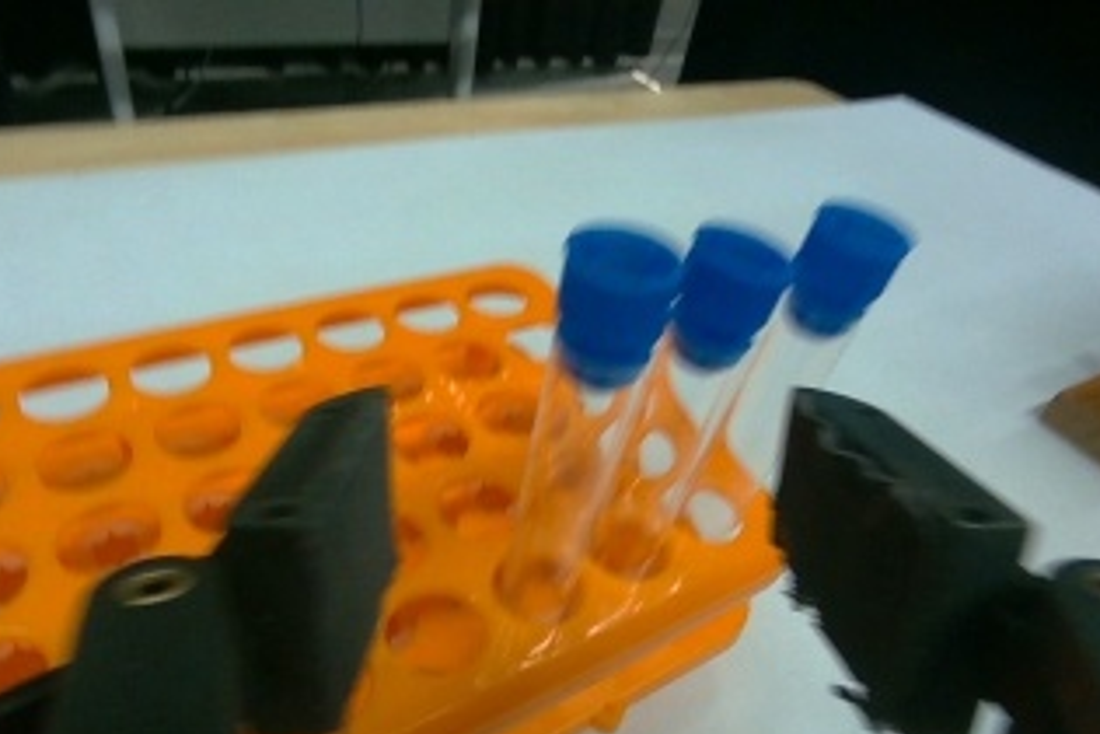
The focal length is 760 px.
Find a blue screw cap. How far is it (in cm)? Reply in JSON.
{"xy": [623, 277], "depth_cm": 9.8}
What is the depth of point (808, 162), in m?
0.476
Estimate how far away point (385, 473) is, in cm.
9.5
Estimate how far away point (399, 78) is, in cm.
219.7
